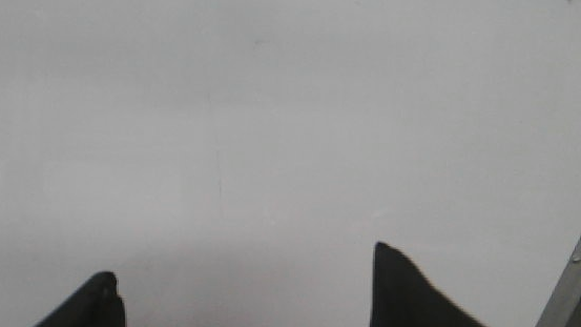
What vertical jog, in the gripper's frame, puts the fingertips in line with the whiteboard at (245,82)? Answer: 12 millimeters up
